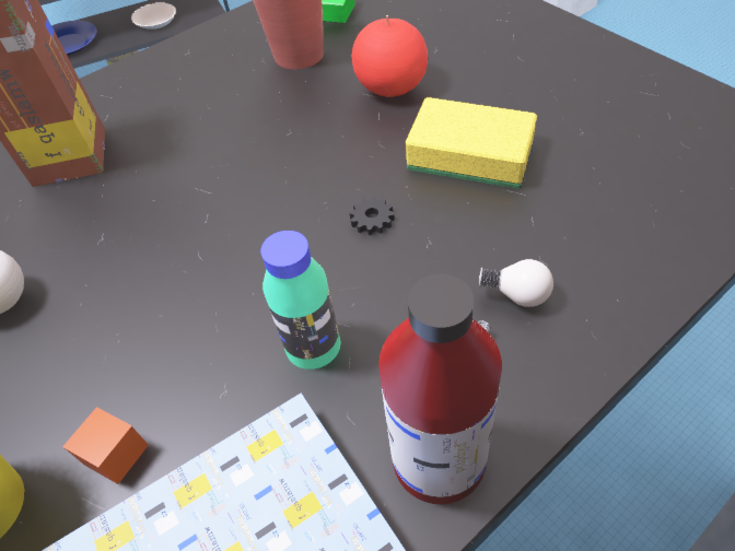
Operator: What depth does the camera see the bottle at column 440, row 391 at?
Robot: 30 centimeters
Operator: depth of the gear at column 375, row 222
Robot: 56 centimeters
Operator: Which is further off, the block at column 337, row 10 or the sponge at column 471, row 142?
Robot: The block
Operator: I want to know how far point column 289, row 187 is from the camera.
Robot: 61 centimeters
